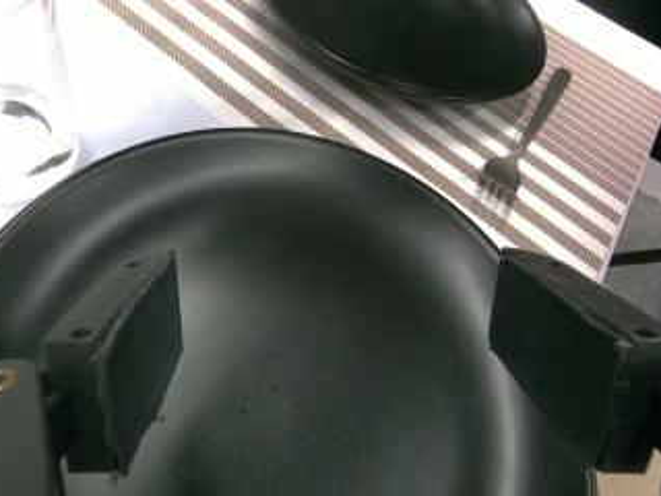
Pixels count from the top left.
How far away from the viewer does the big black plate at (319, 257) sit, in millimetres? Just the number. 189
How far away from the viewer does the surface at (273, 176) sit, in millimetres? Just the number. 193
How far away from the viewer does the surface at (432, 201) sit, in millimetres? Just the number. 201
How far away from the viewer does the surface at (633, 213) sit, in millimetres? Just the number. 1457
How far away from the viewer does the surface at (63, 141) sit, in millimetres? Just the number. 178
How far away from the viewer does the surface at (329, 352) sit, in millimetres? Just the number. 171
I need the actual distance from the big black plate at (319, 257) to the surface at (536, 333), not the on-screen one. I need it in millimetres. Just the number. 112
